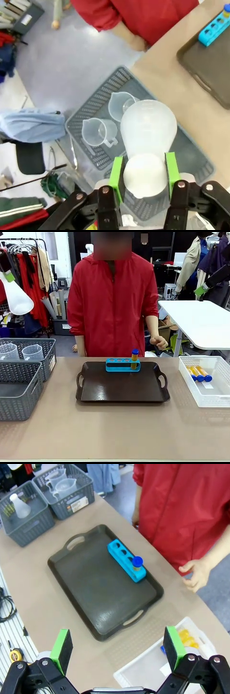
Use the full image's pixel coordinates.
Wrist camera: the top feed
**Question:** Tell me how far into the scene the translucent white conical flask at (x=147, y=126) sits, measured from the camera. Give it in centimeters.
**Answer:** about 18.6 cm

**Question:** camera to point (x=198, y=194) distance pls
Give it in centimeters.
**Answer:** about 9.2 cm

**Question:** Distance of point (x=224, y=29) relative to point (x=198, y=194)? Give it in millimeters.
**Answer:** about 680 mm

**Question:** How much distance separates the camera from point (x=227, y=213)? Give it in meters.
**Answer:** about 0.067 m

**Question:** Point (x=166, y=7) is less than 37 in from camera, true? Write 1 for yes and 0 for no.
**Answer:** 1

